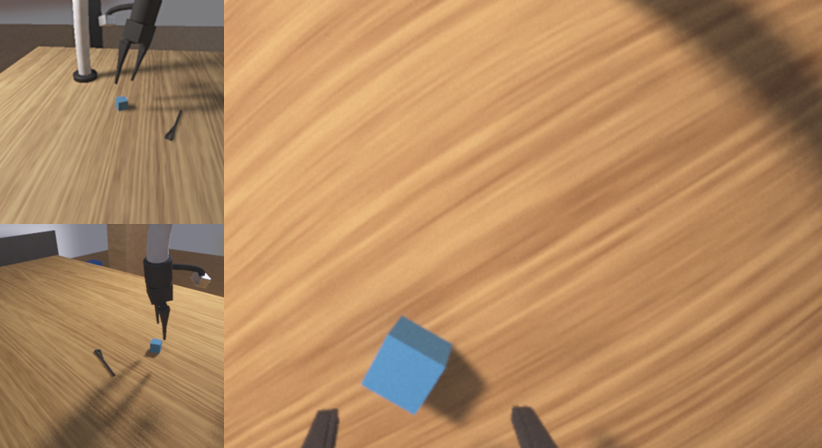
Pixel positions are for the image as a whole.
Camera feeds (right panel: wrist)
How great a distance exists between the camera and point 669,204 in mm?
208

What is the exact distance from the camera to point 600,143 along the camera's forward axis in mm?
204

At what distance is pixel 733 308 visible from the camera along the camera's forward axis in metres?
0.21

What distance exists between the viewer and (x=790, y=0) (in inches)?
8.00

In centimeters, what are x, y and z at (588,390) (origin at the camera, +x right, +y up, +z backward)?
(3.6, -8.3, -21.4)

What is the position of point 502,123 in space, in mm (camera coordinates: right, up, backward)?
(-8, 47, -201)

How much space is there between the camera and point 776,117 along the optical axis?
208mm

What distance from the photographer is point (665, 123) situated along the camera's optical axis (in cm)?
20.5

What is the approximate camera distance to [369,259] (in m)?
0.20

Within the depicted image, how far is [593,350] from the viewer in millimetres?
212

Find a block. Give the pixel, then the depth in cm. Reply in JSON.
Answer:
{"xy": [407, 364], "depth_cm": 17.8}
